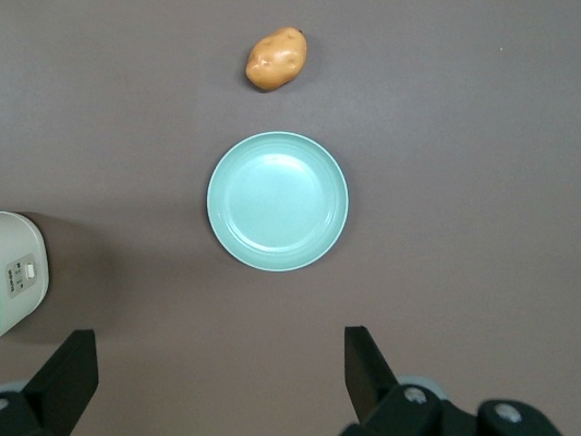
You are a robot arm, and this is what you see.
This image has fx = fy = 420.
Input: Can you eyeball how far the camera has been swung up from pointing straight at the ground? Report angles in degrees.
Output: 10
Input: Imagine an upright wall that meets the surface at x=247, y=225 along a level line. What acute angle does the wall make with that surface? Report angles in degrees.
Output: 88
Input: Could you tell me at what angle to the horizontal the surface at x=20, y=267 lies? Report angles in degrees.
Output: 88
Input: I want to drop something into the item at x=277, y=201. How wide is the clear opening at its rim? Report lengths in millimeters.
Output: 182
